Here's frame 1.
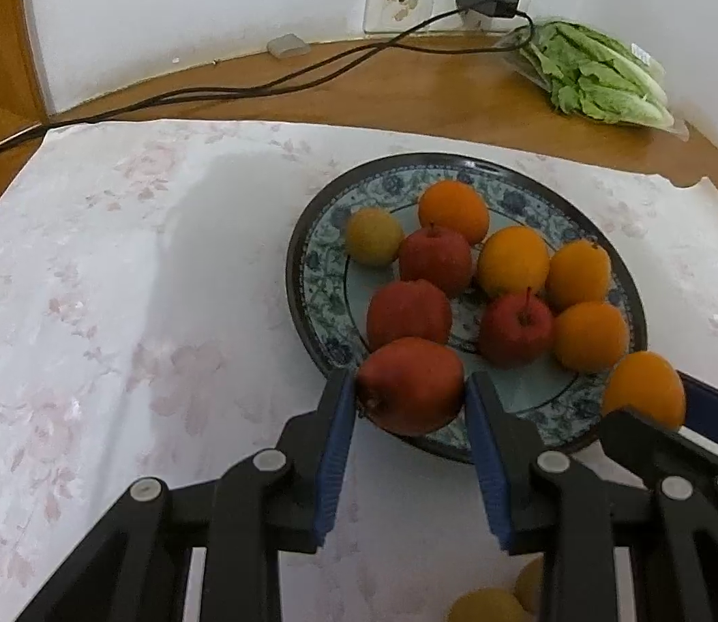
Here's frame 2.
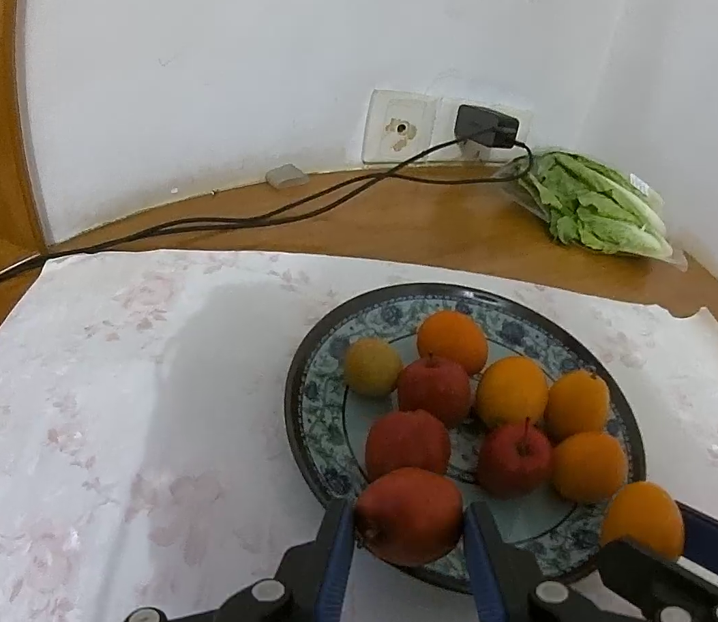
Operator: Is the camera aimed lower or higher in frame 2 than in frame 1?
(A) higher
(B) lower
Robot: A
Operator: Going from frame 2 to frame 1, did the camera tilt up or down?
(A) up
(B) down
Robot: B
